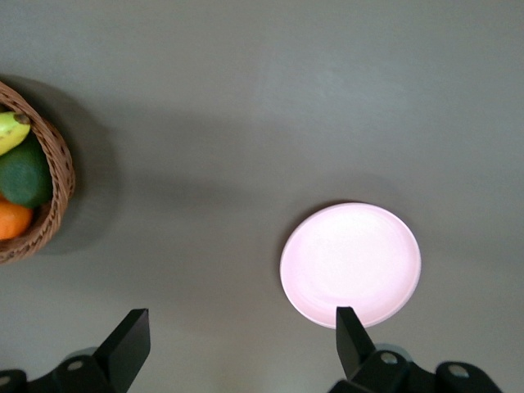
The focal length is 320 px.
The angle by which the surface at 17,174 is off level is 13 degrees.
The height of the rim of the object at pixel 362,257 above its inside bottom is 1.7 cm.
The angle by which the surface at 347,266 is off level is 2 degrees.
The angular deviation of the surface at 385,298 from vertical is 65 degrees.
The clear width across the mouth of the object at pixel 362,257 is 18.2 cm.
